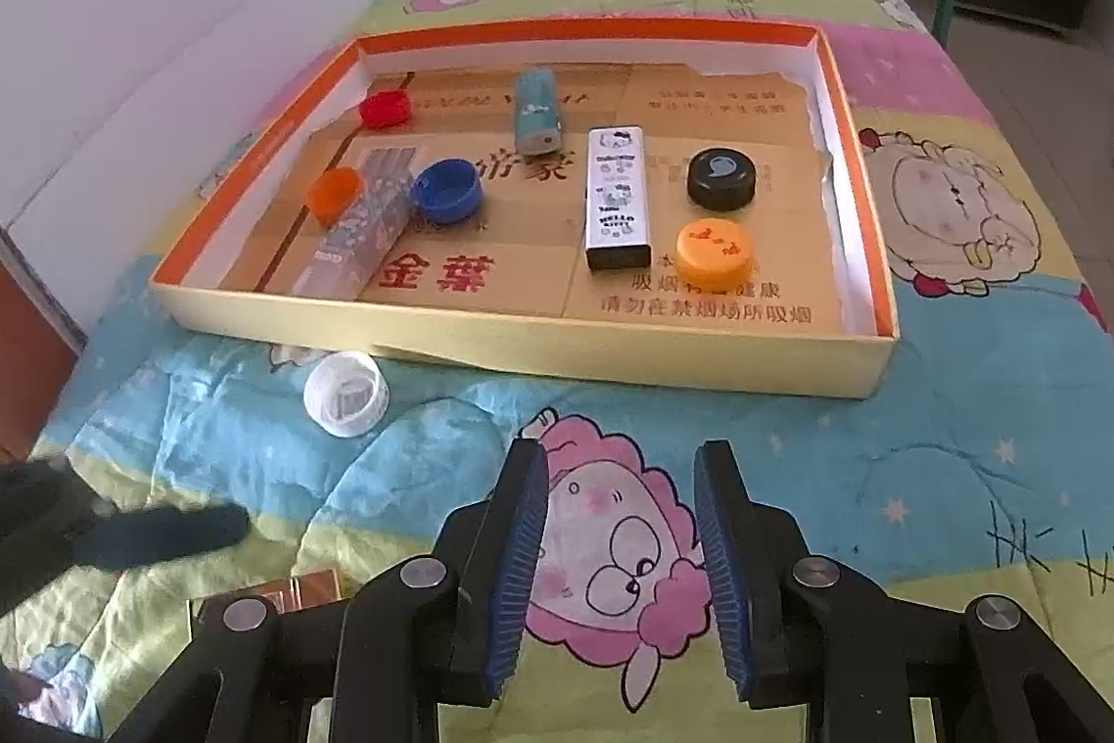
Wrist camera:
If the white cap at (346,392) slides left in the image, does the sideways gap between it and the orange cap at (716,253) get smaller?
no
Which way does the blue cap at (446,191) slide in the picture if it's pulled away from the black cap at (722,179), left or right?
left
